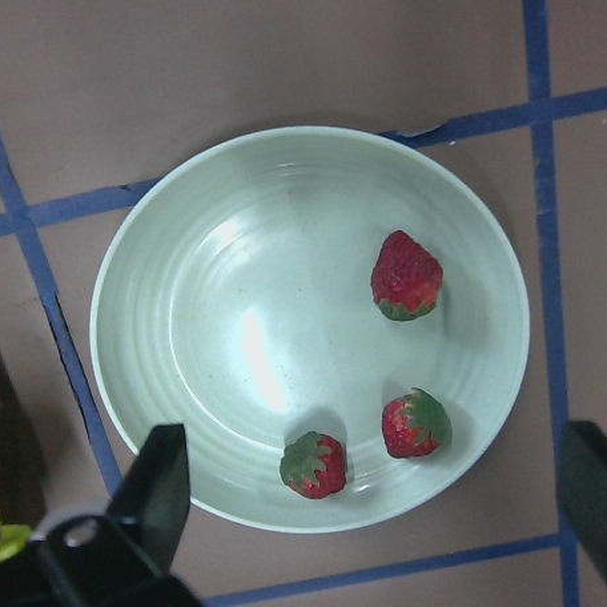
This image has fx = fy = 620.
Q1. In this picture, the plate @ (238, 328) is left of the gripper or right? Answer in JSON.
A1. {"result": "left"}

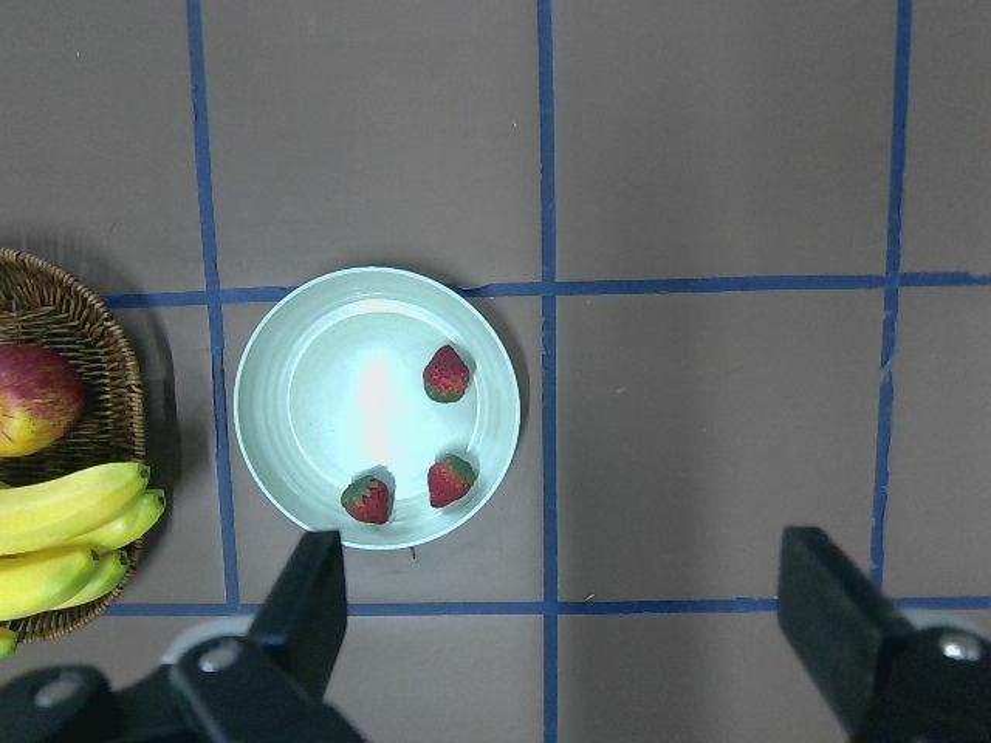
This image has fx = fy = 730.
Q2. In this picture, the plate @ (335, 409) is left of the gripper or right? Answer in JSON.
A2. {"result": "left"}

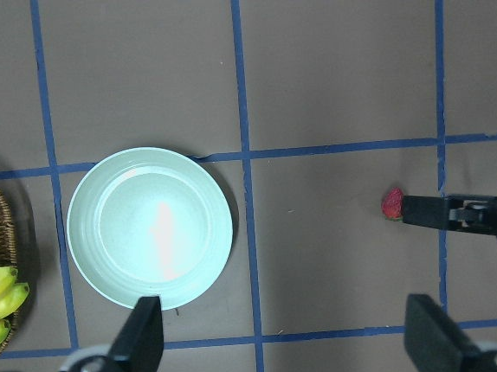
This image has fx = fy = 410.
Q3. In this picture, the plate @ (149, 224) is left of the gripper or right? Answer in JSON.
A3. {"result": "left"}

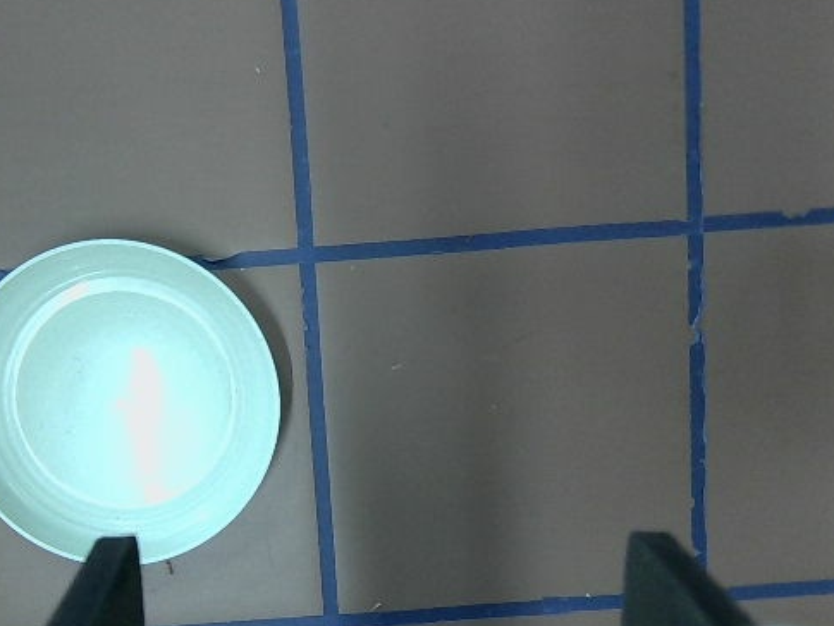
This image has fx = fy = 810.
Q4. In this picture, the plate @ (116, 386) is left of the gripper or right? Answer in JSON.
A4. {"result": "left"}

